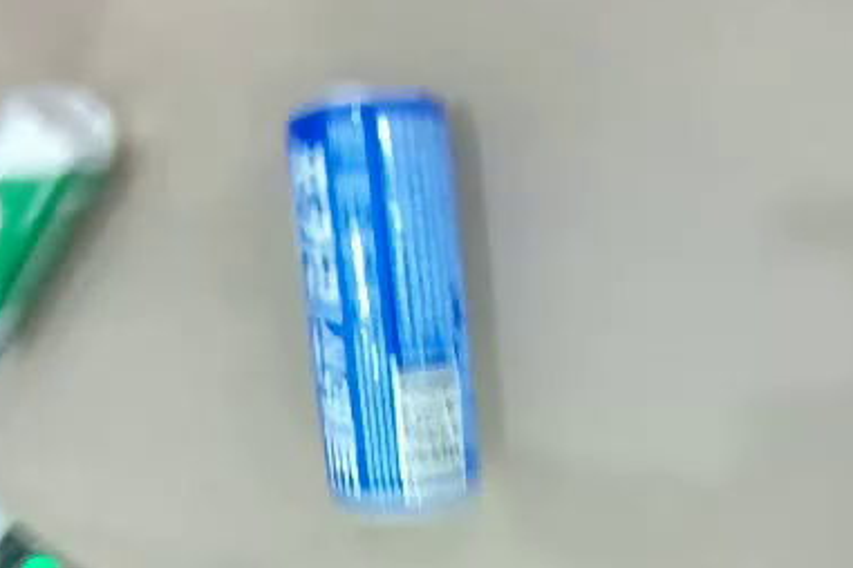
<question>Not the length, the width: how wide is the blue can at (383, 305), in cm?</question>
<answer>Around 4.9 centimetres across.</answer>
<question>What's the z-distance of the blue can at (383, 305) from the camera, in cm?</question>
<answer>About 23.7 centimetres from the camera.</answer>
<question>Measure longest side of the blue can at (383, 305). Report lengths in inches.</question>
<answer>Best guess, 4.9 inches.</answer>
